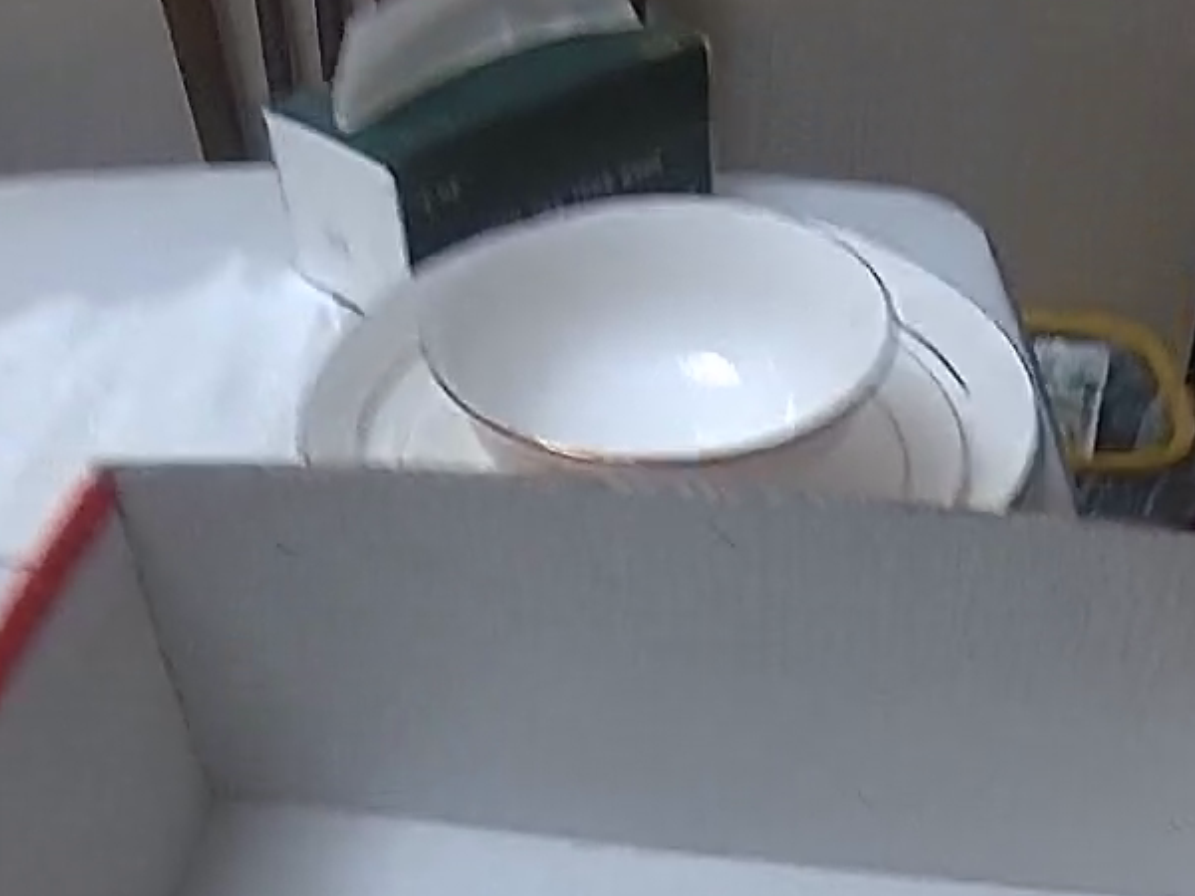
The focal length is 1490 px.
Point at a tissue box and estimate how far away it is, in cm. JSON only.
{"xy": [600, 114], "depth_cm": 51.3}
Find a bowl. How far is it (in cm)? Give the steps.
Pixel: (622, 329)
Endpoints: (419, 332), (897, 332)
Size in the image = 897 - 419 = 478 px
Physical size ≈ 11.9 cm
Distance = focal length · physical size / size in the image = 1490 · 11.9 / 478 = 37.1 cm
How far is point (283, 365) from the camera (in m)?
0.517
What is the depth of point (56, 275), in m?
0.598
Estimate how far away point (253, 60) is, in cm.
126.5
